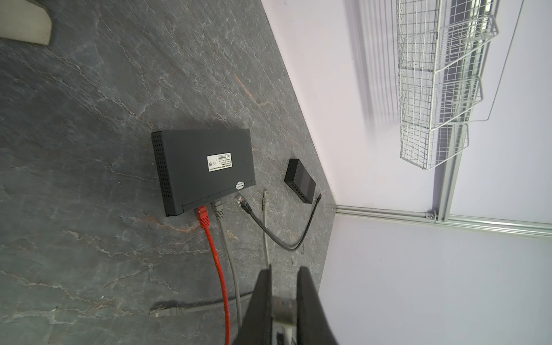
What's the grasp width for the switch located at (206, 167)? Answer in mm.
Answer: approximately 100 millimetres
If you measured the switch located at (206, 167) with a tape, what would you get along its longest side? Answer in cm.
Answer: approximately 15.9 centimetres
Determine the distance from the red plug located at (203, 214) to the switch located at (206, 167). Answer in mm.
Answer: approximately 64 millimetres
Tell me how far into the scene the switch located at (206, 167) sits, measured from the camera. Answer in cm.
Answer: approximately 28.2 centimetres
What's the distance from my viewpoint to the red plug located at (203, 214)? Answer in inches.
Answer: approximately 11.2 inches
